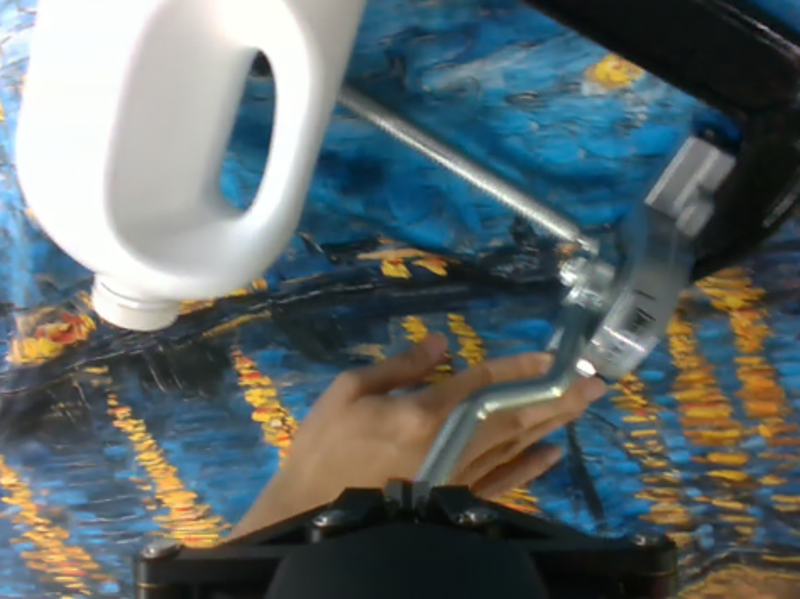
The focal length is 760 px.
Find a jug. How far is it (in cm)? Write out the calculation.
Position in the image: (146, 54)
Edges: (16, 159), (315, 159)
Span in the image = 315 - 16 = 299 px
Physical span ≈ 12.4 cm
Depth = focal length * physical span / span in the image = 760 * 12.4 / 299 = 31.5 cm
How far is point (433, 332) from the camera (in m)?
0.44
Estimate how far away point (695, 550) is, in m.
0.48
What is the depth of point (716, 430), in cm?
43.6
